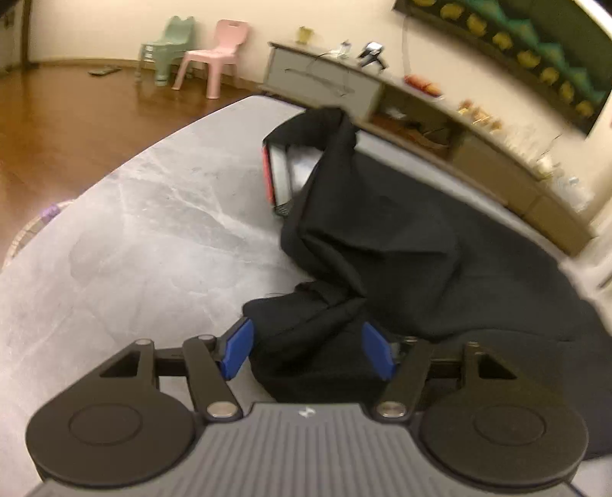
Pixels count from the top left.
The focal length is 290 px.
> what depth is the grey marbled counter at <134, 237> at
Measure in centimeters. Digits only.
17.6
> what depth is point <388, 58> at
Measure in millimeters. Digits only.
1321
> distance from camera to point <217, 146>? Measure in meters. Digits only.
0.278
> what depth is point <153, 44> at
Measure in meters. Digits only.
1.318
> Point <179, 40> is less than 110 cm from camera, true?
no
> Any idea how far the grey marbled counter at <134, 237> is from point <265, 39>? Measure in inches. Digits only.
75.6
